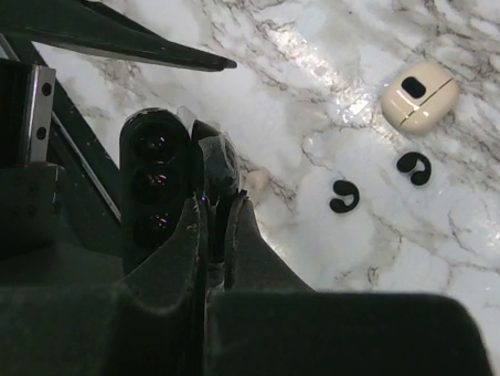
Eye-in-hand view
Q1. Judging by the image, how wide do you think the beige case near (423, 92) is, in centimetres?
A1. About 5.6 cm across.

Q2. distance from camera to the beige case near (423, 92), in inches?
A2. It's roughly 12.6 in from the lens.

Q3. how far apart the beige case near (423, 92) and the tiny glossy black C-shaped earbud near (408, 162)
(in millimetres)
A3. I'd say 54 mm.

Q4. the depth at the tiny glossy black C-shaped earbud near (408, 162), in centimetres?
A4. About 33.2 cm from the camera.

